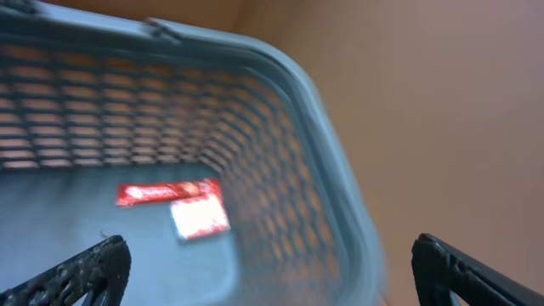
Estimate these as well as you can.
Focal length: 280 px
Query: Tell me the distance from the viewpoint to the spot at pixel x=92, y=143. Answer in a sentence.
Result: The distance between the lens and the spot at pixel x=92, y=143 is 14 in.
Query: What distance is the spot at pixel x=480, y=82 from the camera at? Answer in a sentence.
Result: The scene depth at the spot at pixel x=480, y=82 is 15 in.
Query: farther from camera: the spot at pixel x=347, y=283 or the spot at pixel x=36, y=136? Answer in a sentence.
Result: Depth comparison of the spot at pixel x=347, y=283 and the spot at pixel x=36, y=136: the farther is the spot at pixel x=36, y=136.
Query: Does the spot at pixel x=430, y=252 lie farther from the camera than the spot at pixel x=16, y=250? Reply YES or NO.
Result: NO
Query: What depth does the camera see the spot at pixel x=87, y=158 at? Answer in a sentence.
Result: From the look of it, the spot at pixel x=87, y=158 is 15 in from the camera.
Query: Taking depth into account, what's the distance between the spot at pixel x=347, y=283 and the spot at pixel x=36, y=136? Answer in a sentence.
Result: A straight line from the spot at pixel x=347, y=283 to the spot at pixel x=36, y=136 would be 15 in long.
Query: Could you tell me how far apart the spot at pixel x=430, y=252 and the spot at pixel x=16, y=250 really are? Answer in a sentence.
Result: The spot at pixel x=430, y=252 and the spot at pixel x=16, y=250 sit about 17 in from each other.
